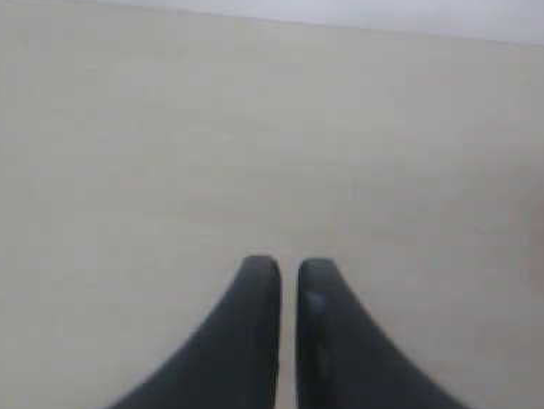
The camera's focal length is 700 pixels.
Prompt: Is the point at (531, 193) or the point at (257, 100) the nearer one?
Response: It's the point at (531, 193).

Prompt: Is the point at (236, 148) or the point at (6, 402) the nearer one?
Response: It's the point at (6, 402).

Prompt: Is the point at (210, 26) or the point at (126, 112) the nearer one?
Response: It's the point at (126, 112).

